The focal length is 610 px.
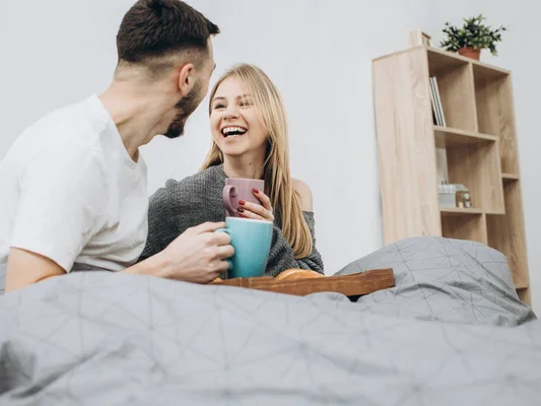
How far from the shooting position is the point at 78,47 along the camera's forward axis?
2.15 meters

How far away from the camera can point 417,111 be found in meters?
2.89

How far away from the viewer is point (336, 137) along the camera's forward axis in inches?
114

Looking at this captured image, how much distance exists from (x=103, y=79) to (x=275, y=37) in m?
0.87

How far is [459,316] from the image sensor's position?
974 millimetres

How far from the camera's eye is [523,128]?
13.4 feet

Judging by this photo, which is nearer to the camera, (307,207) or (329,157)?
(307,207)

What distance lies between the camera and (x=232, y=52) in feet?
8.70

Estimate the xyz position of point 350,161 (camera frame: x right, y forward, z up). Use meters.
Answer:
(0.39, 2.95, 0.20)

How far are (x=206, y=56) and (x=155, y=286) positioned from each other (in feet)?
2.53

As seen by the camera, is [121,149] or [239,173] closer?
[121,149]

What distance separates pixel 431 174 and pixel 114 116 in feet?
6.52

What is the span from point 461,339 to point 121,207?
2.41 feet

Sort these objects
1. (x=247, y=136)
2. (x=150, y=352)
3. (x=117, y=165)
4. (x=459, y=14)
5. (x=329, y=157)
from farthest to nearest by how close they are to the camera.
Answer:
(x=459, y=14) → (x=329, y=157) → (x=247, y=136) → (x=117, y=165) → (x=150, y=352)

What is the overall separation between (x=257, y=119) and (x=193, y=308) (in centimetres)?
125

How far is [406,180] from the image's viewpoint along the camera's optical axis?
2939 millimetres

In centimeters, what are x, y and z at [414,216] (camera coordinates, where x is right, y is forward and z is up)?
(69, 290, -7)

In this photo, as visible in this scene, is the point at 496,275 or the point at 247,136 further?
the point at 247,136

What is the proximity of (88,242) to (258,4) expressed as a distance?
1.94 metres

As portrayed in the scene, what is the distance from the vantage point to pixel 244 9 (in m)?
2.70

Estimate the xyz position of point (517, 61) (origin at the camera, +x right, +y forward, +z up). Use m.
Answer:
(1.68, 4.14, 0.96)

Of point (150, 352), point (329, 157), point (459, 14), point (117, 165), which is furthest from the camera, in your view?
point (459, 14)

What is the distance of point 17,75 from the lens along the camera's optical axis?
6.48 feet
